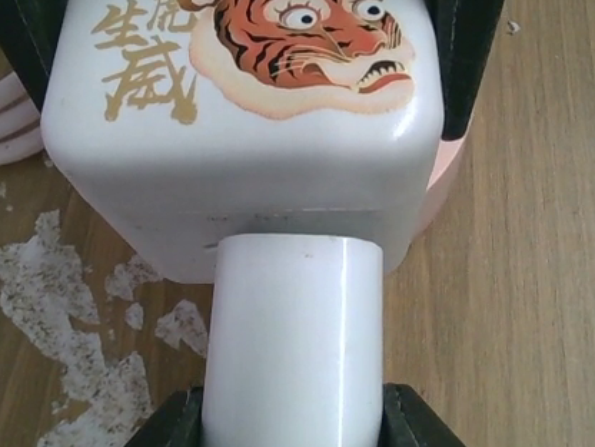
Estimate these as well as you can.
Query: Now determine: the spot at pixel 36,40 or the spot at pixel 142,298, which is farther from the camera? Answer in JSON.
Result: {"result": "spot at pixel 142,298"}
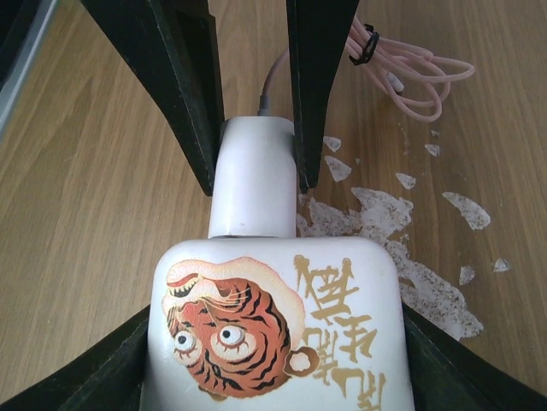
Query: Now determine: the spot at pixel 217,100 or the spot at pixel 70,330, which is farther from the camera? Answer in JSON.
Result: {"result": "spot at pixel 70,330"}
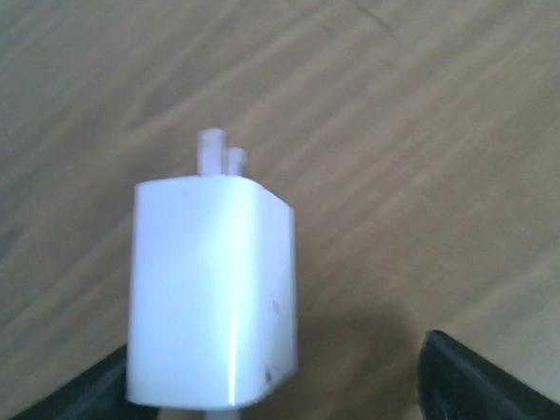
Query: Now determine: the spot at pixel 223,73 or the spot at pixel 270,290, which is farther from the camera? Answer in JSON.
Result: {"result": "spot at pixel 223,73"}
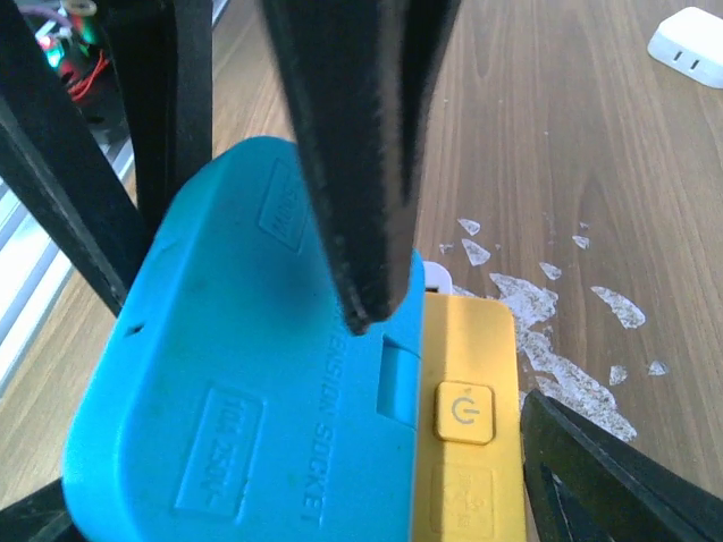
Query: Now determine: the spot at pixel 493,83 or the spot at pixel 129,467, which is farther from the camera? Answer in JSON.
Result: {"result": "spot at pixel 493,83"}
